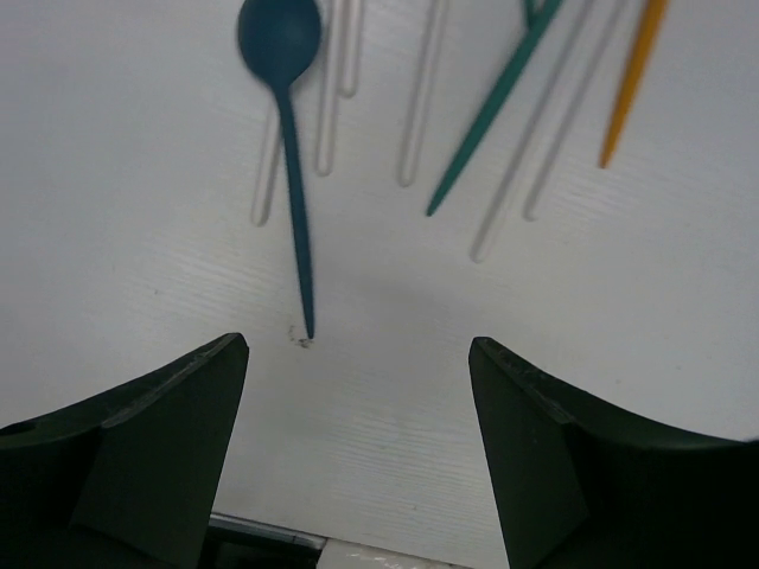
(1) Is the blue spoon at (292, 177) right of the gripper or left of it?
Solution: left
(2) By how much should the gripper move forward to bring its tips level with the blue spoon at (292, 177)? Report lengths in m. Digits only.
Solution: 0.107
